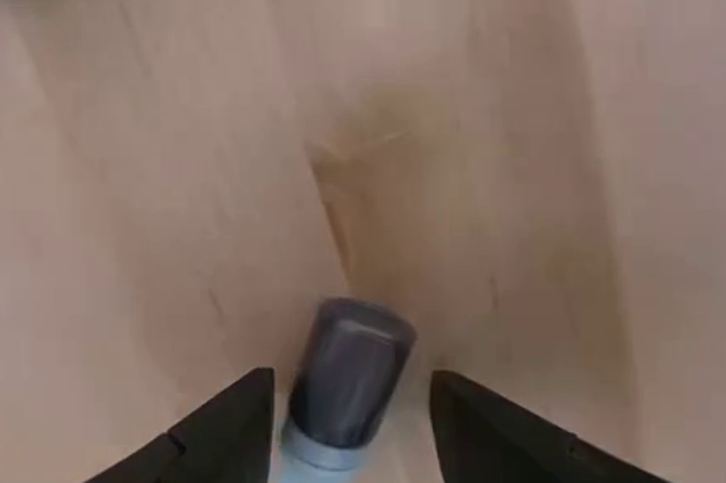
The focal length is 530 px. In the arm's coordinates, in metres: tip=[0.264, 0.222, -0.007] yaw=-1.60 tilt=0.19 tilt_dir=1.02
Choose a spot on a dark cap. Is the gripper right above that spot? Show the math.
Dark cap: at (348, 390)
Going straight down, the gripper lands at: (365, 388)
Error right in the picture: about -0.003 m
Error up in the picture: about 0.005 m
Picture right, in the arm's axes = (cos(yaw), sin(yaw)) = (cos(-1.60), sin(-1.60)) = (-0.029, -1.000)
Picture up, in the arm's axes = (-sin(yaw), cos(yaw)) = (1.000, -0.029)
Move = error right * picture right + error up * picture up = -0.003 * (-0.029, -1.000) + 0.005 * (1.000, -0.029) = (0.005, 0.003) m
Goal = tip + move = (0.264, 0.222) + (0.005, 0.003) = (0.269, 0.225) m
Length of the move = sqrt(0.005^2 + 0.003^2) = 0.006 m
Lined up (within 0.02 m)? 0.006 < 0.02, so yes
